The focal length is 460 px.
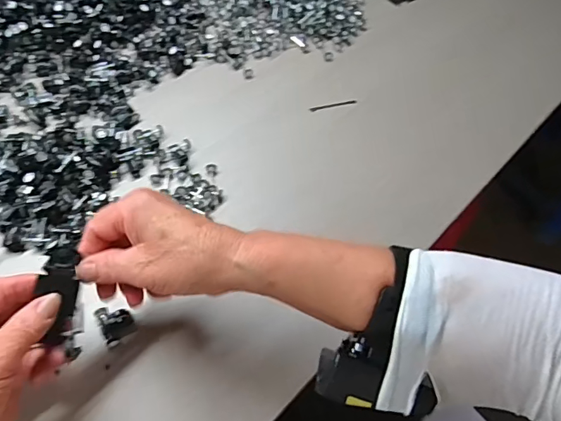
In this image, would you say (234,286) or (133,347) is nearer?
(234,286)

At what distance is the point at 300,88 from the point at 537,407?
0.39 m

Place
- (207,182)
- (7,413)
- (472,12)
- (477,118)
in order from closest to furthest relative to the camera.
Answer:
(7,413) < (207,182) < (477,118) < (472,12)

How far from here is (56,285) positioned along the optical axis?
30.6cm

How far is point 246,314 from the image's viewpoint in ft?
1.28

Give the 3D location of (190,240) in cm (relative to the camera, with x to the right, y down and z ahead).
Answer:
(-5.7, 1.9, 28.0)

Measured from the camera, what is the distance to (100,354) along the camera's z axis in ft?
1.15

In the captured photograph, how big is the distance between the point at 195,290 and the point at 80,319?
0.14 metres

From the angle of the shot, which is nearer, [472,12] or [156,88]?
[156,88]

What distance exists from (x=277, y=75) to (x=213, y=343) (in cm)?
33.6

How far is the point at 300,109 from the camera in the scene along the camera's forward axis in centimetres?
53.9

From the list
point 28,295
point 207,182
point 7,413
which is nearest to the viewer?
point 7,413

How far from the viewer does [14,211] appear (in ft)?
1.27

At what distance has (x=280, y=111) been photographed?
1.759 feet

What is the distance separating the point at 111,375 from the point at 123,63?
0.35m

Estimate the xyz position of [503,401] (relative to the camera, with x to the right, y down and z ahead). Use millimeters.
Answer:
(131, 114, 297)

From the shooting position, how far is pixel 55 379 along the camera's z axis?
0.33 meters

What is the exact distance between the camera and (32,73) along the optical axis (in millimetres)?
507

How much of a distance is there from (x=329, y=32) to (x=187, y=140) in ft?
0.85

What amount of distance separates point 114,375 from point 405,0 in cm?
62.1

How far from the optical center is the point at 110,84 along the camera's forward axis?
49.8cm

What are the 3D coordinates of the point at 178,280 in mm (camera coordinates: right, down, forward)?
(-64, 43, 279)
